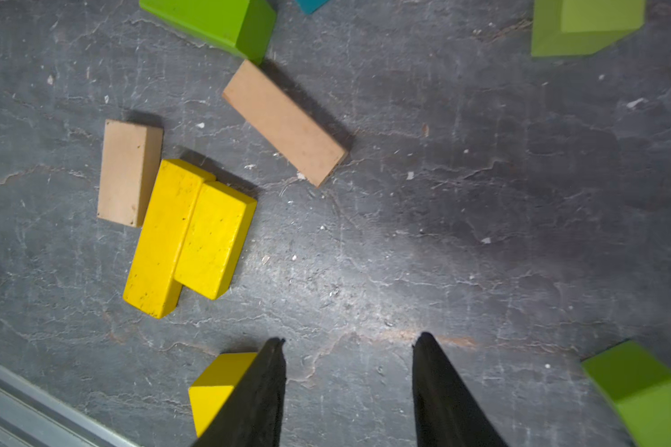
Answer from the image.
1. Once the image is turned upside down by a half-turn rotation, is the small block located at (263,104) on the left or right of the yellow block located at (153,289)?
left
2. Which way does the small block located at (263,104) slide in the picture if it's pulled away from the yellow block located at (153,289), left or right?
right
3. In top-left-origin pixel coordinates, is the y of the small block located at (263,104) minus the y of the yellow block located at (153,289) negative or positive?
negative
